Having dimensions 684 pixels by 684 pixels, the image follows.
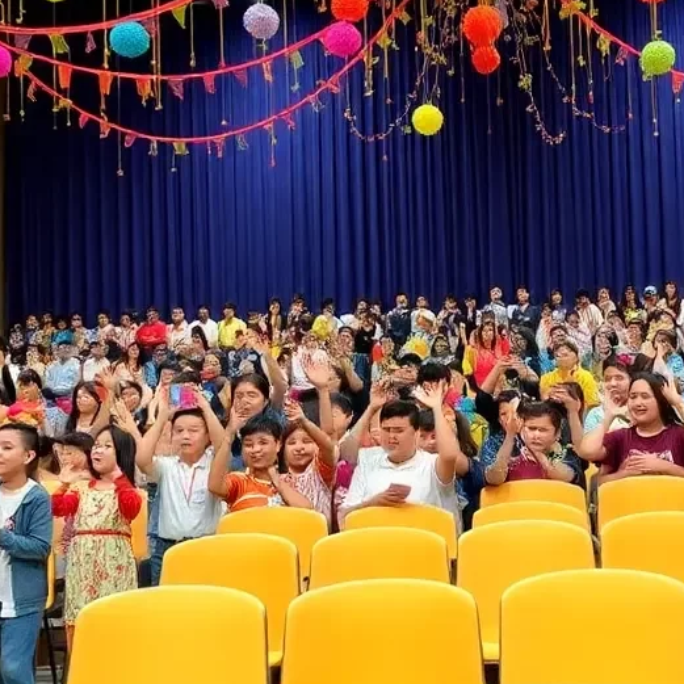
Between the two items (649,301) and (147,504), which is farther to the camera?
(649,301)

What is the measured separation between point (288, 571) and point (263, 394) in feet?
4.98

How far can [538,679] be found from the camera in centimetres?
279

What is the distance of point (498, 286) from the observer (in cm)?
1678

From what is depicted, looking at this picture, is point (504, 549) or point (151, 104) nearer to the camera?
point (504, 549)

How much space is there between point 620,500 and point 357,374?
5.31 m

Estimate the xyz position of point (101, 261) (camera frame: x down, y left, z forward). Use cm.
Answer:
(-131, 386, 1794)

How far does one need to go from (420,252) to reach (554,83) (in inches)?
134

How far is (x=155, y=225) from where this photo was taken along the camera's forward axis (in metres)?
17.8

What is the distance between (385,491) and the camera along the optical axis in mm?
4550

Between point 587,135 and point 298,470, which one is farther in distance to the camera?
point 587,135

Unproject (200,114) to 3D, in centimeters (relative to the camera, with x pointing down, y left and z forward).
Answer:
(-365, 226, 1752)

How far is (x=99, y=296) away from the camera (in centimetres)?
1791

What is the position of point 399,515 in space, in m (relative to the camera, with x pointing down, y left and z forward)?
(0.69, -0.24, 4.41)

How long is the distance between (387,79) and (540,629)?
49.0 ft

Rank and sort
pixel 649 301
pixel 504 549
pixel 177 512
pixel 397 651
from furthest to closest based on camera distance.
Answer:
1. pixel 649 301
2. pixel 177 512
3. pixel 504 549
4. pixel 397 651

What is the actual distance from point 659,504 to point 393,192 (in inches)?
515

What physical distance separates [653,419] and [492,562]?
1374 mm

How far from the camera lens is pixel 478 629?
2.85 m

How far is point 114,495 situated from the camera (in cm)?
445

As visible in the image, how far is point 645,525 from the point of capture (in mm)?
3834

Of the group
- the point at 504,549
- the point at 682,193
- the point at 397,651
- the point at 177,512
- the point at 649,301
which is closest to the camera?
the point at 397,651

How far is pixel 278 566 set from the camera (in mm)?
3851
